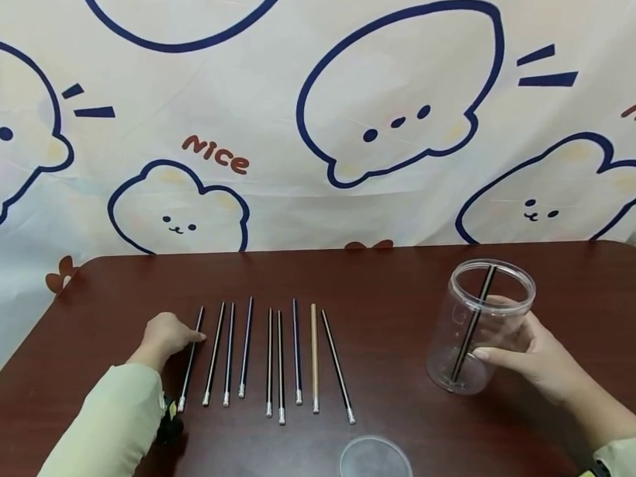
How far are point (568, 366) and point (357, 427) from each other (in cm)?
22.5

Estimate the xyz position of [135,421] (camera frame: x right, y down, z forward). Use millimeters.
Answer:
(-168, 188, 316)

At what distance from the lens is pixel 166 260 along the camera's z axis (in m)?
0.702

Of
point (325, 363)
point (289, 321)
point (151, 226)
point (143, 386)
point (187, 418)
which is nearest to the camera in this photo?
point (143, 386)

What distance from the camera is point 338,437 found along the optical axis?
1.369 feet

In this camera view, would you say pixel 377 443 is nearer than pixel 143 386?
No

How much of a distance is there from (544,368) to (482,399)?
12.0cm

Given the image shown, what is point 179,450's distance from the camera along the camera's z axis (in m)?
0.399

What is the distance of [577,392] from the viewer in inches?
14.32

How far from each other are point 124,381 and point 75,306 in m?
0.323

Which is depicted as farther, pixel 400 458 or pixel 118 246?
pixel 118 246

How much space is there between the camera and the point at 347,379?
1.551ft

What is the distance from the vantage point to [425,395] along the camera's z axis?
463mm

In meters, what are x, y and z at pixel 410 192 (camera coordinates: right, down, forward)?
(0.146, -0.081, 0.626)

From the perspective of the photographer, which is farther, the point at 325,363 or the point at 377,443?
the point at 325,363

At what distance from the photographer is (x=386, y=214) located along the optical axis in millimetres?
649

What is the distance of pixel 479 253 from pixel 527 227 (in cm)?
9.0

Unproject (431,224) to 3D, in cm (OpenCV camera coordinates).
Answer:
(19.1, -2.6, 66.4)

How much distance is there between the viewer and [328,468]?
38.7cm

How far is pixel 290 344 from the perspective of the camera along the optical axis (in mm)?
519

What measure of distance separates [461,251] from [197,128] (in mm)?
525

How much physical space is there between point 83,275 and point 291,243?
15.93 inches

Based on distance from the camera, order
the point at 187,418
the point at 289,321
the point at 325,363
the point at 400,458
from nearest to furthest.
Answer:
the point at 400,458 < the point at 187,418 < the point at 325,363 < the point at 289,321
